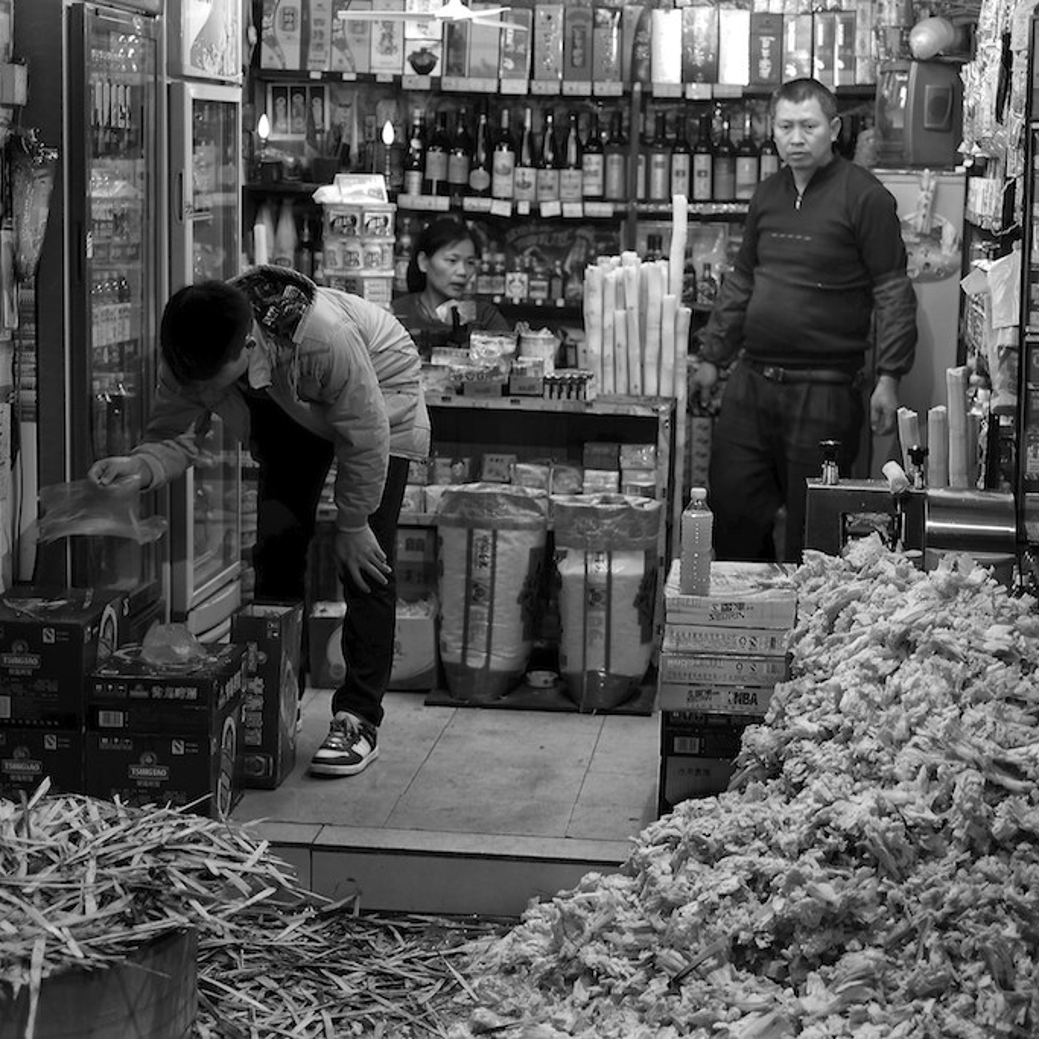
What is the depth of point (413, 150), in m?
9.273
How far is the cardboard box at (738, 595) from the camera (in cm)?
541.4
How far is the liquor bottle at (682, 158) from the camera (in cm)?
917.2
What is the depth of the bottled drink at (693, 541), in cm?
553.1
